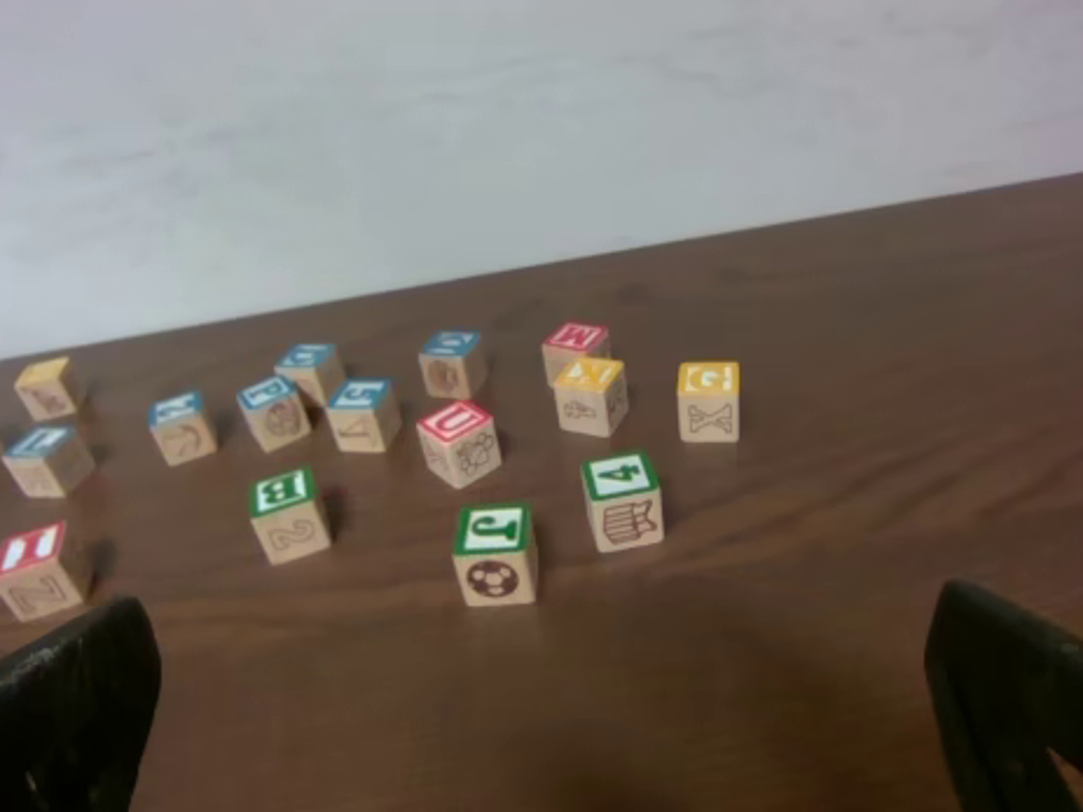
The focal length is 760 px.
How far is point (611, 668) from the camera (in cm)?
28.4
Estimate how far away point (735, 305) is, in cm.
50.8
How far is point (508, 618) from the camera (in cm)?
31.1
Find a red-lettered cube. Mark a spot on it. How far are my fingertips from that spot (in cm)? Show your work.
Where the fingertips would meet: at (526, 666), depth ≈ 9.5 cm
Red-lettered cube: at (38, 574), depth ≈ 34.4 cm
Forward = object depth − fingertip depth = 34.4 − 9.5 = 24.9 cm
Right of the fingertips ≈ -22.4 cm
Down from the fingertips ≈ 5.1 cm
Straight-line distance = √(forward² + right² + down²) = √(24.9² + (-22.4)² + 5.1²) = 33.9 cm
